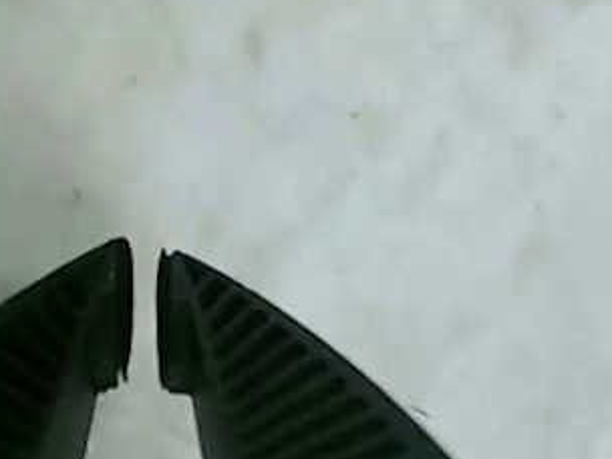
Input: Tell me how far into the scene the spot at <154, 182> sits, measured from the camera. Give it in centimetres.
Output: Depth: 15.5 centimetres.
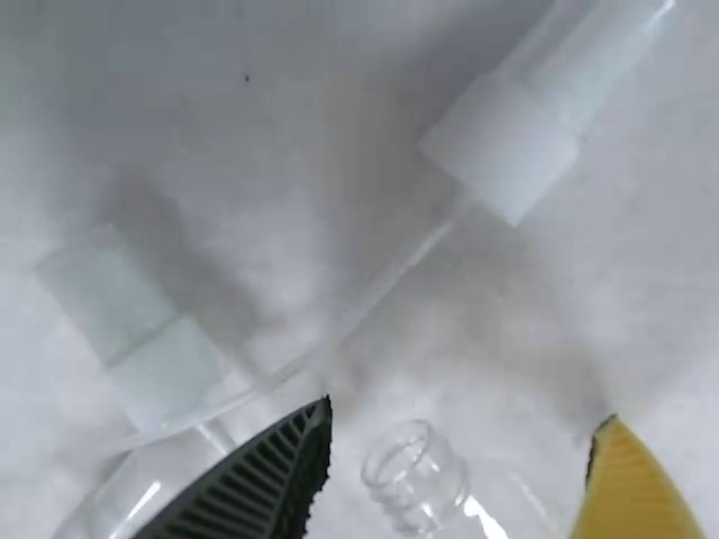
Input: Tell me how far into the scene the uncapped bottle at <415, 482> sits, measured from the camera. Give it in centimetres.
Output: Depth: 14.1 centimetres.
